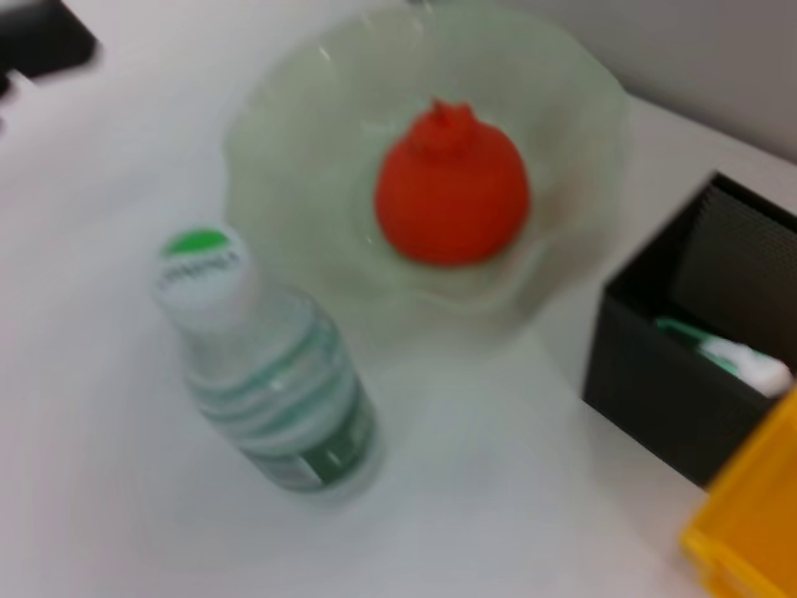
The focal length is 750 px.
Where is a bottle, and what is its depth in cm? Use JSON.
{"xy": [269, 385], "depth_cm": 26.1}
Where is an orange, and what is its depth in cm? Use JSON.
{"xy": [452, 194], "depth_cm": 36.9}
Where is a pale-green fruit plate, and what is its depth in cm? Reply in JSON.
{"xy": [287, 111], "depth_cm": 45.5}
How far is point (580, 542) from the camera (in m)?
0.334
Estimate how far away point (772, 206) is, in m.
0.290
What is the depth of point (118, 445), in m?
0.390
